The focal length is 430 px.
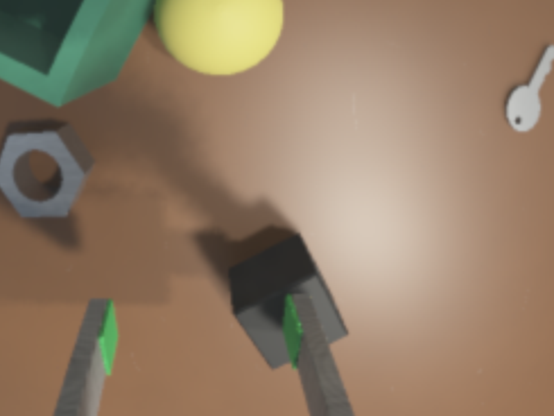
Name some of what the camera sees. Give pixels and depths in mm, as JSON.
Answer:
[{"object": "cube", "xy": [270, 292], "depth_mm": 151}, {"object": "ball", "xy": [218, 12], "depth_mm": 107}, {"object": "nut", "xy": [28, 184], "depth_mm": 146}, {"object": "key", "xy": [527, 96], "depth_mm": 169}]

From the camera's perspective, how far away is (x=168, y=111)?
0.153 m

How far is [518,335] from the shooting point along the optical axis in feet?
0.754

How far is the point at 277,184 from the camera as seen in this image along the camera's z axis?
0.170m

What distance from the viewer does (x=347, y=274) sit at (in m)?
0.192

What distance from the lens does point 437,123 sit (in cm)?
17.1

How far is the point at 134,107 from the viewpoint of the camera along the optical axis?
15.0 cm

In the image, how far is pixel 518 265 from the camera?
0.681ft

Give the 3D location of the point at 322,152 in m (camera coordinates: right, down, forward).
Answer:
(0.018, -0.022, 0.168)

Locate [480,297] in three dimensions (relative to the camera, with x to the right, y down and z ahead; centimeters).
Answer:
(11.1, 4.6, 21.1)

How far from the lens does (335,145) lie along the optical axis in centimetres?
16.8
